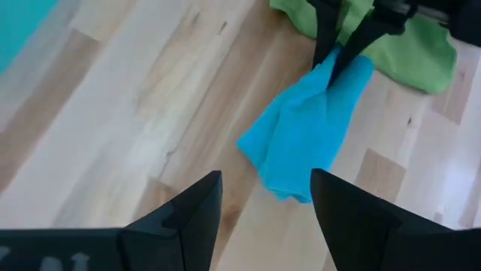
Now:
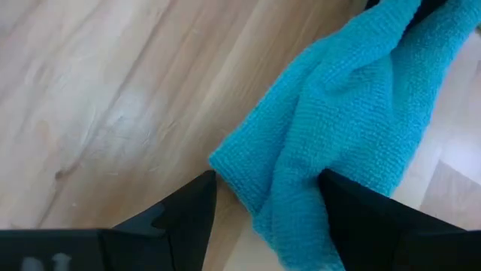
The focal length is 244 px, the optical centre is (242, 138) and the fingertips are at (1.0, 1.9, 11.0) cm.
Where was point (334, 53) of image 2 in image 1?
[296, 92]
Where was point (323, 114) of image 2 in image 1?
[291, 121]
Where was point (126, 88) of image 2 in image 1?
[195, 117]
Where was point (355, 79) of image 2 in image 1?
[307, 104]
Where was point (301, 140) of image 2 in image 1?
[280, 133]
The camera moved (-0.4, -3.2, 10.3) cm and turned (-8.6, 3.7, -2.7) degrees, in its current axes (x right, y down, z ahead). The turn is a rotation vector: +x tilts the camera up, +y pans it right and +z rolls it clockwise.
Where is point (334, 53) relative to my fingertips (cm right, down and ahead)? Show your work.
Match in image 1: (296, 92)
Lens distortion: small
Corrected for the turn = (296, 92) rotated by (8.6, -3.7, 2.7) degrees = (285, 56)
Disparity in x = 285 - 334 = -49 px
Pixels from centre = 285 - 242 = 43 px
Depth = (focal length * move right - pixels from centre * move ahead) / disparity = (244 * (-0.4) - 43 * 10.3) / (-49) = (-97.6 - 442.9) / (-49) = -540.5 / (-49) = 11.0 cm
Right of the camera = (x - centre x) * depth / focal length = (334 - 242) * 11.0 / 244 = 4.1 cm
Down from the camera = (y - centre y) * depth / focal length = (53 - 138) * 11.0 / 244 = -3.8 cm
Offset = (right, down, depth) - fingertips = (4.1, -3.8, 11.0) - (1.0, 1.9, 11.0) = (3.1, -5.7, 0.0) cm
Would the fingertips close on that exact spot? no
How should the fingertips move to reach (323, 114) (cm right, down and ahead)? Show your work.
Match in image 1: (291, 121)
Lens distortion: small
Corrected for the turn = (291, 121) rotated by (8.6, -3.7, 2.7) degrees = (277, 86)
Disparity in x = 277 - 323 = -46 px
Pixels from centre = 277 - 242 = 35 px
Depth = (focal length * move right - pixels from centre * move ahead) / disparity = (244 * (-0.4) - 35 * 10.3) / (-46) = (-97.6 - 360.5) / (-46) = -458.1 / (-46) = 10.0 cm
Right of the camera = (x - centre x) * depth / focal length = (323 - 242) * 10.0 / 244 = 3.3 cm
Down from the camera = (y - centre y) * depth / focal length = (114 - 138) * 10.0 / 244 = -1.0 cm
Offset = (right, down, depth) - fingertips = (3.3, -1.0, 10.0) - (1.0, 1.9, 11.0) = (2.3, -2.9, -1.0) cm
Would the fingertips close on that exact spot? no
